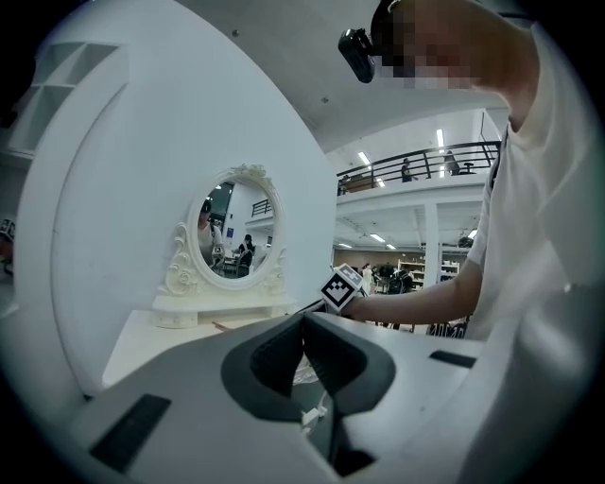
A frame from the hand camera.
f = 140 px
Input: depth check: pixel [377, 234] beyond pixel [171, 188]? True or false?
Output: True.
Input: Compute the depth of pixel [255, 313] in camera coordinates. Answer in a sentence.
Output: As far as I can tell, pixel [255, 313] is 75.4 cm from the camera.
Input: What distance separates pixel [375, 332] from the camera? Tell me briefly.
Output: Measured from the camera, pixel [375, 332] is 7.1 cm away.
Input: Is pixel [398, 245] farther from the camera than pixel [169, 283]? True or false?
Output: True.
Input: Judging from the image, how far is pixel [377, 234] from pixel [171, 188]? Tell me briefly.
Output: As the crow flies, pixel [377, 234] to pixel [171, 188] is 536.6 cm.
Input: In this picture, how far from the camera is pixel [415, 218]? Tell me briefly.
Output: The photo places pixel [415, 218] at a depth of 306.9 cm.
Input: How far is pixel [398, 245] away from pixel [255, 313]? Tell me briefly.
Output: Pixel [398, 245] and pixel [255, 313] are 631.0 cm apart.
